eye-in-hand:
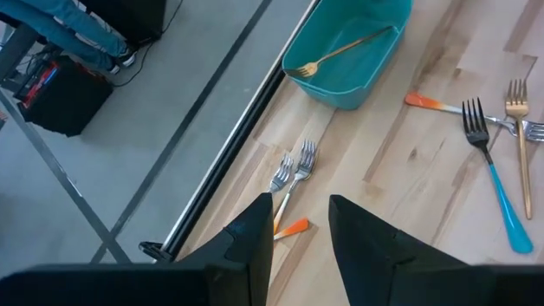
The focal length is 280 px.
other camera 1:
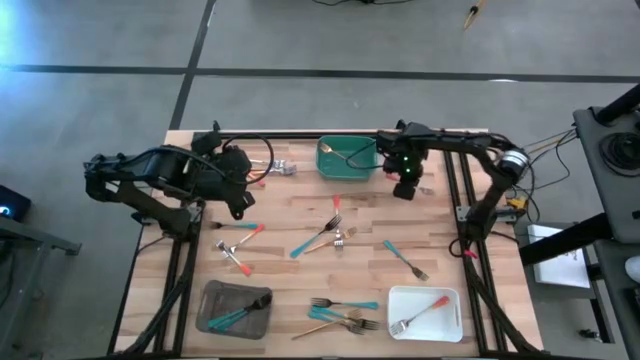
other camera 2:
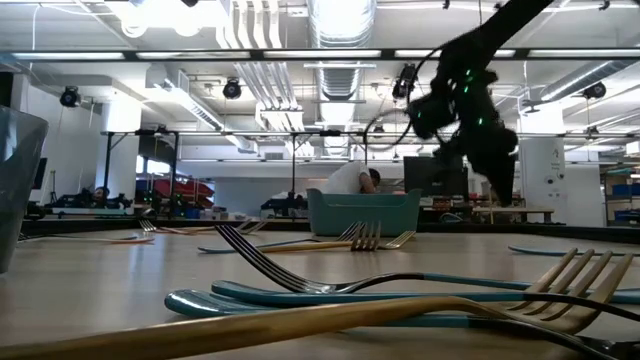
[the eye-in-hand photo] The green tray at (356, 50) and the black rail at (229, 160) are 0.31 m apart.
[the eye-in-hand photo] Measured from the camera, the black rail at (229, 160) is 0.54 m away.
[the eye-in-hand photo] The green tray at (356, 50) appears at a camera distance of 0.51 m.
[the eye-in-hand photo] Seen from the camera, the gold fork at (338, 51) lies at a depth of 0.47 m.
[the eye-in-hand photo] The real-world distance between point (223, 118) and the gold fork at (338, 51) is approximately 1.37 m.
